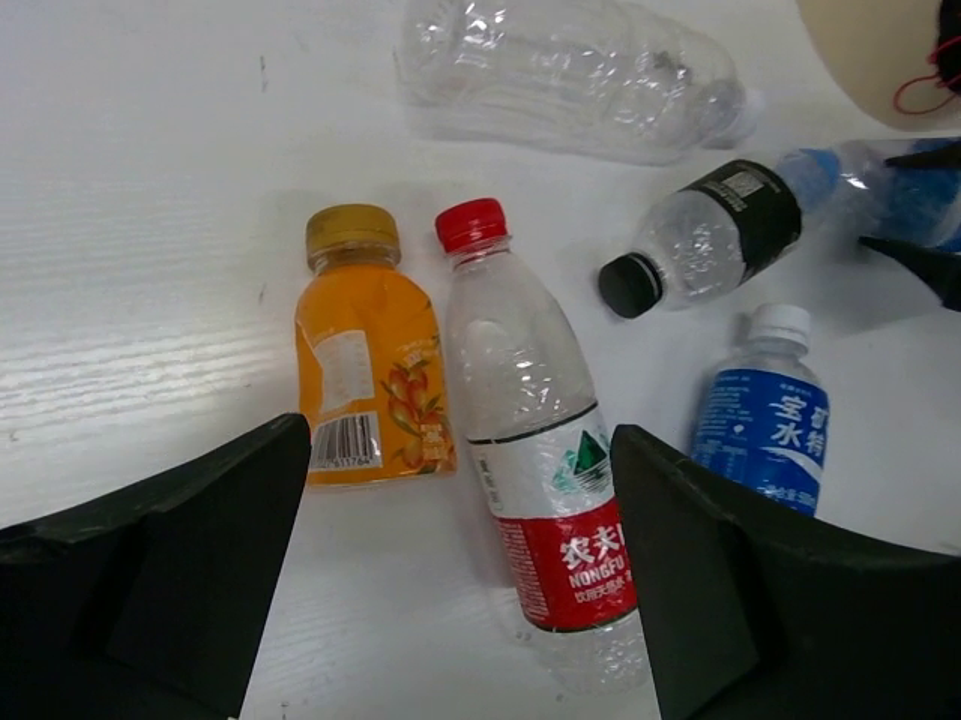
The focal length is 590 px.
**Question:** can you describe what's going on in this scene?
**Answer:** several plastic drink bottles are lying on a pale surface, some clear and some with colourful labels. dark gripper fingers come in from the bottom corners, and more dark pointed shapes show at the right edge.

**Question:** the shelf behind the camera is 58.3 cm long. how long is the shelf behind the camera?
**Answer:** the shelf behind the camera is 58.3 cm long.

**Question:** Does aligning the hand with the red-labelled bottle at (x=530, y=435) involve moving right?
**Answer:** Yes

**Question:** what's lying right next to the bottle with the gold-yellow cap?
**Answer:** a clear bottle with a red cap is lying right next to it.

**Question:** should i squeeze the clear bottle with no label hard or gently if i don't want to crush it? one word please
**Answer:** gently

